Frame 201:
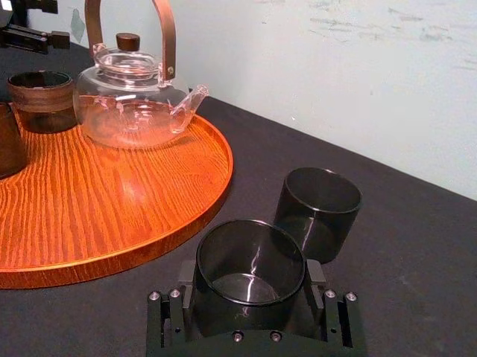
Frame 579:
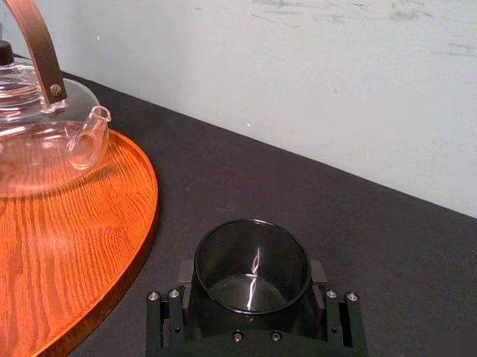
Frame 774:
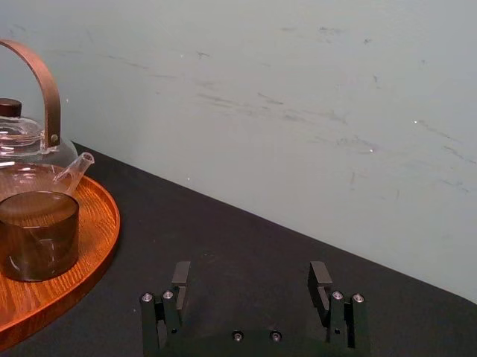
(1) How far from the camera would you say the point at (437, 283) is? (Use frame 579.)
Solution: Approx. 9.2in.
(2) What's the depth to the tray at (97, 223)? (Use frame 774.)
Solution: Approx. 14.4in.
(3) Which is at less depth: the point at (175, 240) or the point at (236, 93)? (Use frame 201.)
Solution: The point at (175, 240).
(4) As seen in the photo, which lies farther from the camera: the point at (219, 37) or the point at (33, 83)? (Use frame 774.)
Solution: The point at (33, 83).
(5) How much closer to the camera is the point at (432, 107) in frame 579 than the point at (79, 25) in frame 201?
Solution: 19.0in.
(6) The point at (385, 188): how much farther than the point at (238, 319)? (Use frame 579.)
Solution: Approx. 7.1in.
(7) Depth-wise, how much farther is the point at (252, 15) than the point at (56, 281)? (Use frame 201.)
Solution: Approx. 10.1in.
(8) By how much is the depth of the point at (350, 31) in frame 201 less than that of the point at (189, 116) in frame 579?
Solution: 2.5in.
